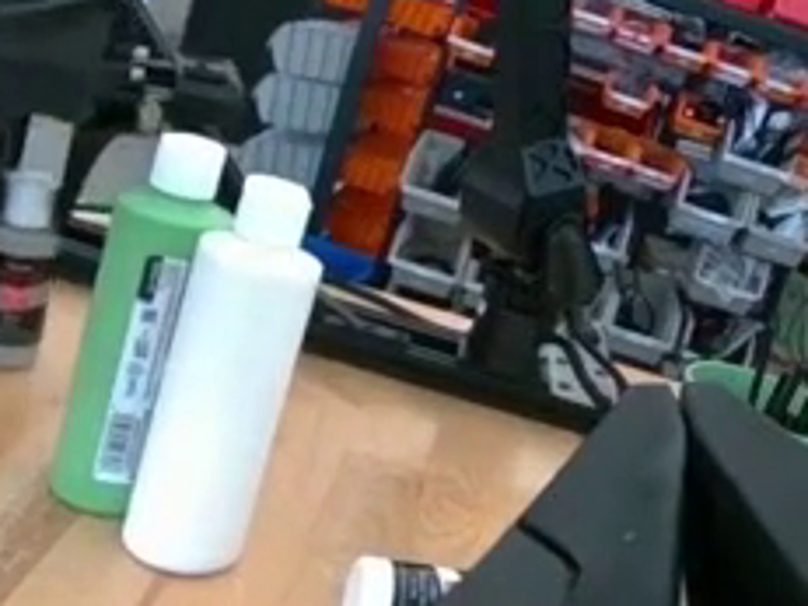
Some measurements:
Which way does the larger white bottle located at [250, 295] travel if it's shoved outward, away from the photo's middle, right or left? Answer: Left.
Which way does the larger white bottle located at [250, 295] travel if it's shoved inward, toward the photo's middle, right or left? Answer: Right.
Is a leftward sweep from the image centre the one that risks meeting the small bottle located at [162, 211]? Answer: Yes.
